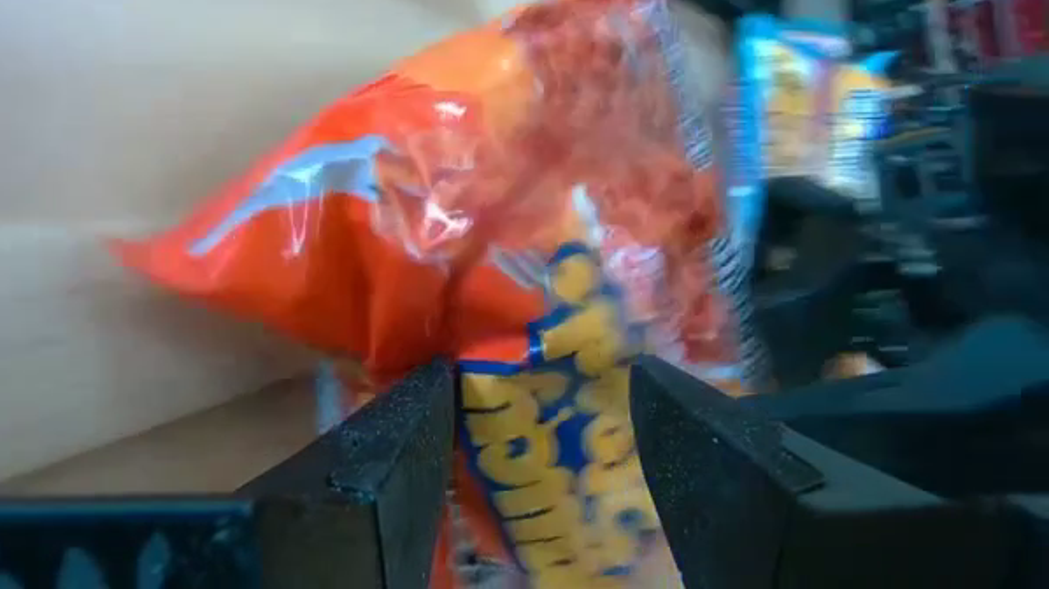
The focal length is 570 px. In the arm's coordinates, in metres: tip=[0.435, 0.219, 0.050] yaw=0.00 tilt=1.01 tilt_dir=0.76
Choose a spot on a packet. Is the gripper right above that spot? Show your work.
Packet: pixel (478, 221)
Spot straight below the gripper: (545, 378)
Gap right in the picture ≈ -0.022 m
Gap up in the picture ≈ 0.026 m
Picture right, in the arm's axes = (cos(yaw), sin(yaw)) = (cos(0.00), sin(0.00)) = (1.000, 0.000)
Picture up, in the arm's axes = (-sin(yaw), cos(yaw)) = (0.000, 1.000)
Move = gap right × picture right + gap up × picture up = -0.022 × (1.000, 0.000) + 0.026 × (0.000, 1.000) = (-0.022, 0.026) m
Goal = tip + move = (0.435, 0.219) + (-0.022, 0.026) = (0.413, 0.245) m
Length of the move = √((-0.022)² + 0.026²) = 0.034 m
Lined up (within 0.02 m)? 0.034 ≥ 0.02, so no
